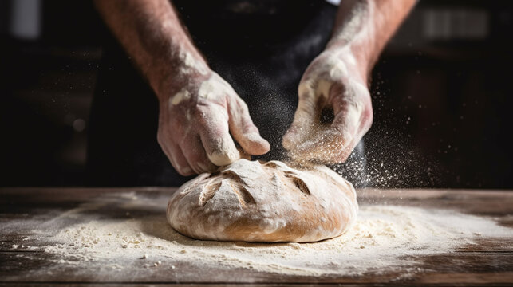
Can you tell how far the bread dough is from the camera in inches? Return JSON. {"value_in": 31.2}
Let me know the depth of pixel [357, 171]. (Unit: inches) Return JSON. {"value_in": 39.1}
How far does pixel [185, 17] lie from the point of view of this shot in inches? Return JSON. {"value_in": 42.8}
